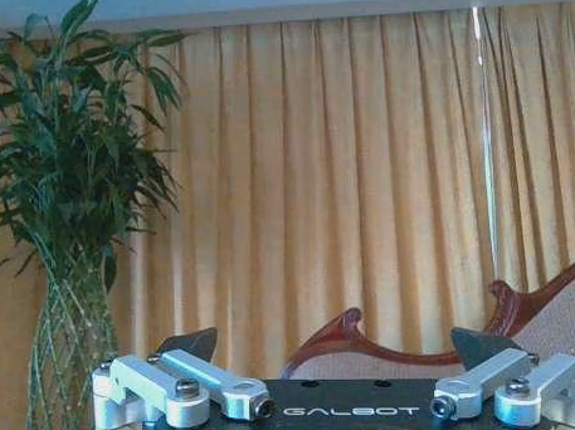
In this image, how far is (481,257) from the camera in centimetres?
231.9

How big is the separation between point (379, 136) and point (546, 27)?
1051mm

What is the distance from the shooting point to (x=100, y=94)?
6.478 feet

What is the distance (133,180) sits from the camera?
6.506ft

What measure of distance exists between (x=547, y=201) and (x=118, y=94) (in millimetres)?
2033

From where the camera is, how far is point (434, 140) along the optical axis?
2.432 m

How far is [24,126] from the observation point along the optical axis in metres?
1.791

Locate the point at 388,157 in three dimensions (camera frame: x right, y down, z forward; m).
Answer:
(0.499, -0.283, 2.435)

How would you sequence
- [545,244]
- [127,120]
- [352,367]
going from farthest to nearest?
[545,244]
[127,120]
[352,367]

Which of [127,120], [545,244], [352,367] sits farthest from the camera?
[545,244]

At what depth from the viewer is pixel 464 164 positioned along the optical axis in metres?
2.386

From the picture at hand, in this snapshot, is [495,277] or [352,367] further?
[495,277]

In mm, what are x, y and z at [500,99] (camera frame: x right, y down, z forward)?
(1065, -577, 2432)

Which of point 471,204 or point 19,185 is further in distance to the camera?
point 471,204

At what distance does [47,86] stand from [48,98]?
7.1cm

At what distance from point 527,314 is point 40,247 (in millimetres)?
1794

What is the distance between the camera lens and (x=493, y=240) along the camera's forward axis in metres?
2.324

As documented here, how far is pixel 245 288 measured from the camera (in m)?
2.445

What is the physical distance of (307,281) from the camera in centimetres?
241.0

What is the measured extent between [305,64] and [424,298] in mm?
1326

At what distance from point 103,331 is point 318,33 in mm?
1769

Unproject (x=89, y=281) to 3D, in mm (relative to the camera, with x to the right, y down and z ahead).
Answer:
(-727, 244, 1854)

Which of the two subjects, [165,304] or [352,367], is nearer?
[352,367]
